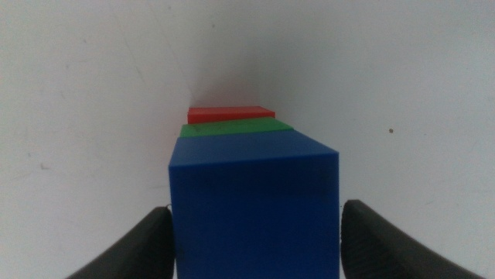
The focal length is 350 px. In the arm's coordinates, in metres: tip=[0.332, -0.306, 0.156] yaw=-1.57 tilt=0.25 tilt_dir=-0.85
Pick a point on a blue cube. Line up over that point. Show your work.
Blue cube: pixel (255, 180)
Going straight down, the gripper lands at: (258, 231)
Gap right in the image ≈ -0.001 m
Gap up in the image ≈ 0.018 m
Image right, in the arm's axes = (cos(yaw), sin(yaw)) = (cos(-1.57), sin(-1.57)) = (0.001, -1.000)
Image up, in the arm's axes = (-sin(yaw), cos(yaw)) = (1.000, 0.001)
Move = gap right × image right + gap up × image up = -0.001 × (0.001, -1.000) + 0.018 × (1.000, 0.001) = (0.018, 0.001) m
Goal = tip + move = (0.332, -0.306) + (0.018, 0.001) = (0.350, -0.305) m
Distance to move = √(0.018² + 0.001²) = 0.018 m
Lined up already (within 0.02 m)? 0.018 < 0.02, so yes
